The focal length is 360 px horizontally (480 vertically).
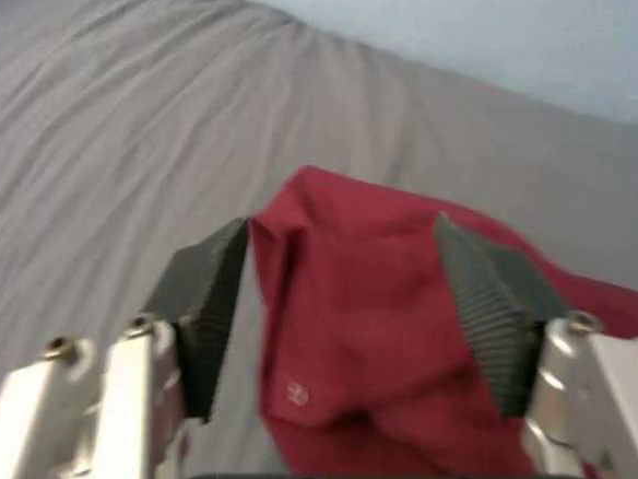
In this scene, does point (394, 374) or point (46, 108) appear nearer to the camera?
point (394, 374)

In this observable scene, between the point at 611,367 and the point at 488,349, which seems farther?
the point at 488,349

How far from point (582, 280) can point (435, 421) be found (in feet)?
0.405

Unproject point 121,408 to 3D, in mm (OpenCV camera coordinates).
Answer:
(-38, 25, 68)

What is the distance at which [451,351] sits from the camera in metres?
0.221

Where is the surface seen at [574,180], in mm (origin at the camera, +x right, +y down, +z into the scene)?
(247, -42, 345)

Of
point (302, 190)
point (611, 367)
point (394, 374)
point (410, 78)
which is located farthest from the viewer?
point (410, 78)

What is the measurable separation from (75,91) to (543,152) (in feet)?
2.034

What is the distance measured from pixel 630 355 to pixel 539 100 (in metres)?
0.458

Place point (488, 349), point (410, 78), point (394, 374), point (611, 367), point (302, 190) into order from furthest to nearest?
point (410, 78)
point (302, 190)
point (394, 374)
point (488, 349)
point (611, 367)

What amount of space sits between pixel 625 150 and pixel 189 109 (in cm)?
49.7

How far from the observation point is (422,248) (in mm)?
258

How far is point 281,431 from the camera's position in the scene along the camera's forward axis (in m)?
0.239

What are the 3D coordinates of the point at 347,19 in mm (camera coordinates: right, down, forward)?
(44, -253, 548)

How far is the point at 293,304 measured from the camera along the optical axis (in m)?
0.267

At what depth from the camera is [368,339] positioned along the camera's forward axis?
0.237m

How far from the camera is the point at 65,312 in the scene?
1.134ft

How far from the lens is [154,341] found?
8.3 cm

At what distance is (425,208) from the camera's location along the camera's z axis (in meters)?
0.276

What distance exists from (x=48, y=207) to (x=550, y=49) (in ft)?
2.002

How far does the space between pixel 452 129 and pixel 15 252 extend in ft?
1.639

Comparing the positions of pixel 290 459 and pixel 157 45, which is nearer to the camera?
pixel 290 459

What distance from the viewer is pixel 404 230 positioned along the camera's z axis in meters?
0.271
